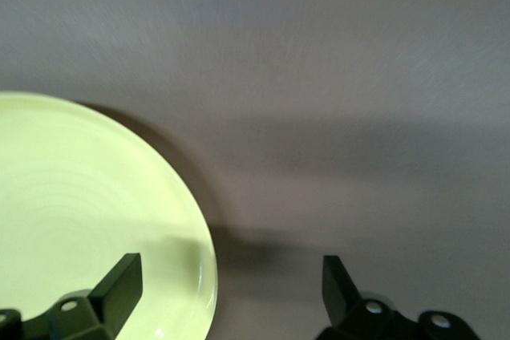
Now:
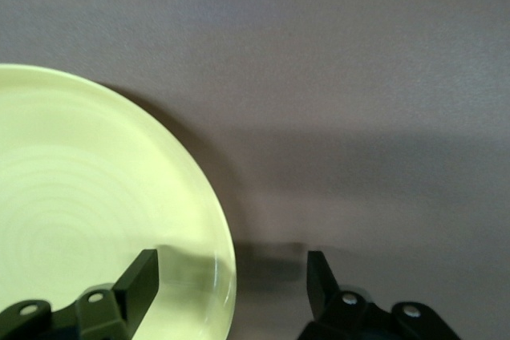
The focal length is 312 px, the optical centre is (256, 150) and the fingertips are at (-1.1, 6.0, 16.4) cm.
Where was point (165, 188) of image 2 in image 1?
[151, 191]
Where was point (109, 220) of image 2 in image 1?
[104, 221]
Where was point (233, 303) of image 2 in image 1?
[215, 280]
